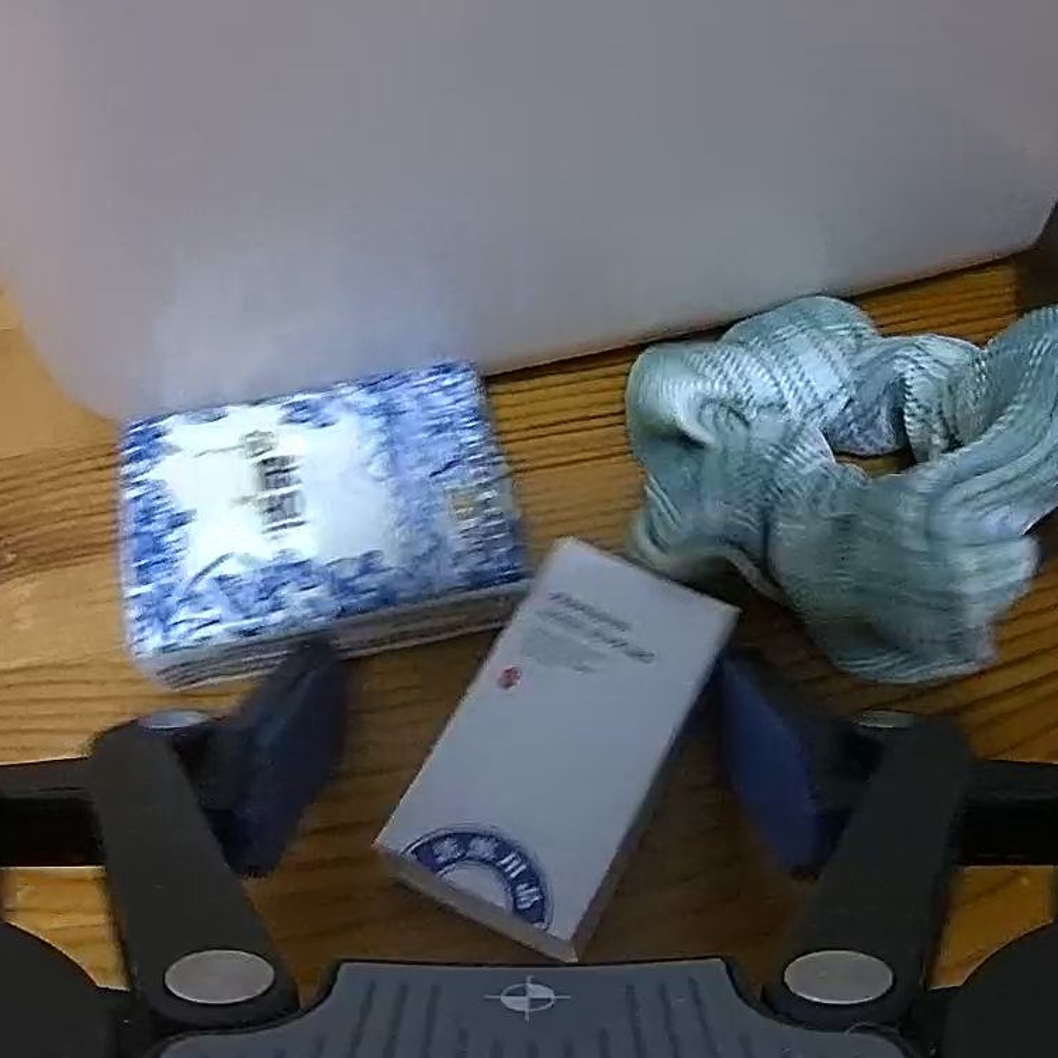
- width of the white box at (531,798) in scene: 3 cm
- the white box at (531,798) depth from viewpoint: 14 cm
